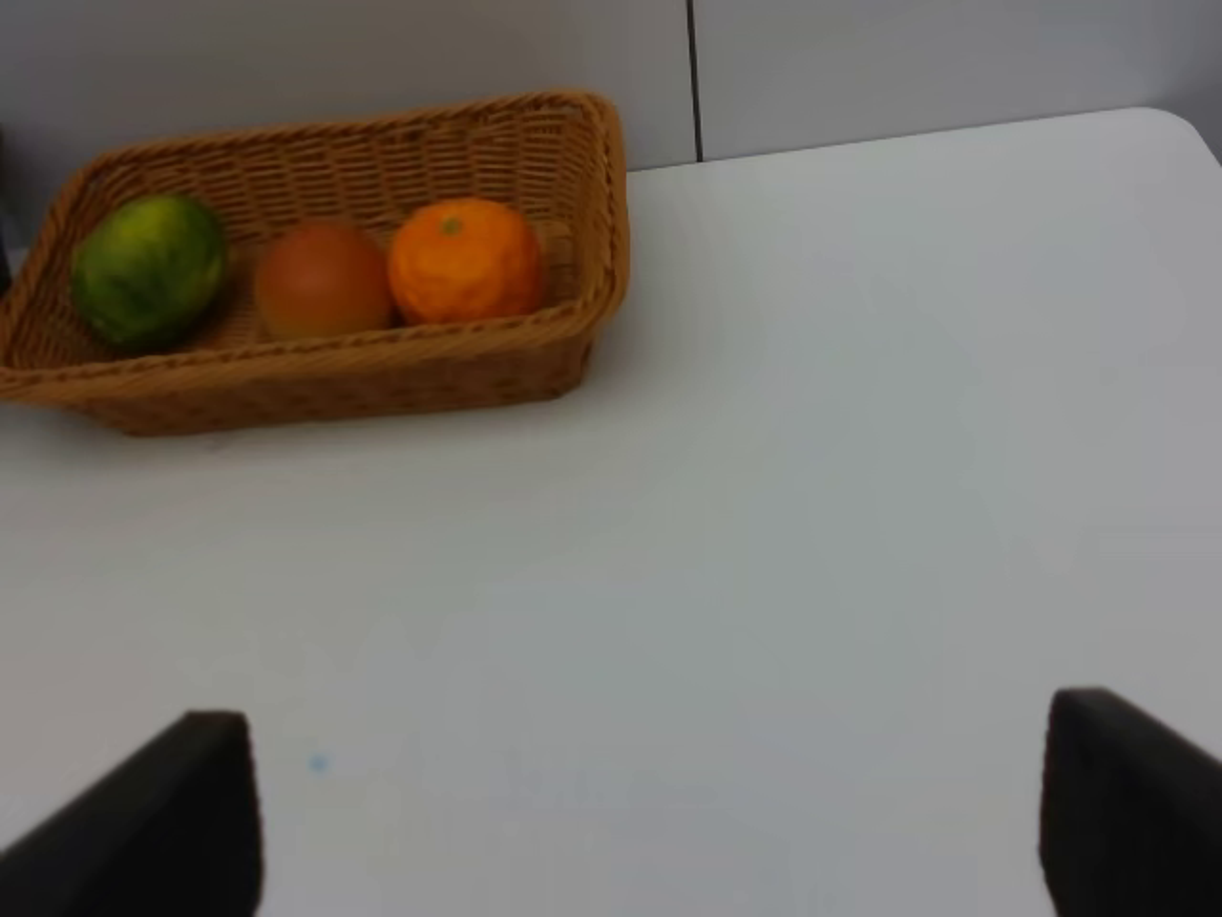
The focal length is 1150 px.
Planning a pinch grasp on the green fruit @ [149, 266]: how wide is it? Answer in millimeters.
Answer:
86 millimeters
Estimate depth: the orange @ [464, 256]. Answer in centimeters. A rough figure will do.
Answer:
55 centimeters
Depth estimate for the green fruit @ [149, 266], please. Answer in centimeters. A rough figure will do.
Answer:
57 centimeters
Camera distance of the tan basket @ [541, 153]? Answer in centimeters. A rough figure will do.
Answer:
65 centimeters
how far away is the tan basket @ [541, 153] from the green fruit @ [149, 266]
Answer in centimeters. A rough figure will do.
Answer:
22 centimeters
